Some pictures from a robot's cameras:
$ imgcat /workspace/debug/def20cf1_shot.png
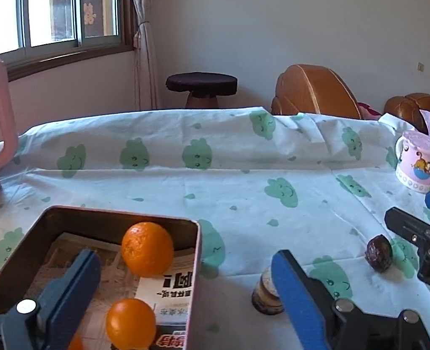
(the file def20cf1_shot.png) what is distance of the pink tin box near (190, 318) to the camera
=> 13.2 cm.
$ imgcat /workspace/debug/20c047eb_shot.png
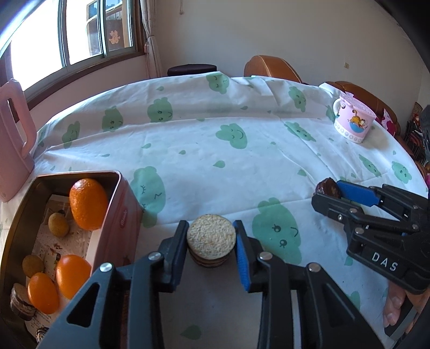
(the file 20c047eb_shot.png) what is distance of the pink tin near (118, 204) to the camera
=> 10.2 cm.
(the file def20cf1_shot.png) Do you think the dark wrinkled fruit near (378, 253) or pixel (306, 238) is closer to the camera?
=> The dark wrinkled fruit near (378, 253).
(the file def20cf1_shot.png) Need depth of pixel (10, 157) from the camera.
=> 28.2 cm.
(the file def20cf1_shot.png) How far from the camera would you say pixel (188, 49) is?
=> 229.4 cm.
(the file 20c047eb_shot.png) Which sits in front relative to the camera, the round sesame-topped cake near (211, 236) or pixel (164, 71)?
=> The round sesame-topped cake near (211, 236).
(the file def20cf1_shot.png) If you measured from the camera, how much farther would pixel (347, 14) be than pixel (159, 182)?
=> 154.9 cm.
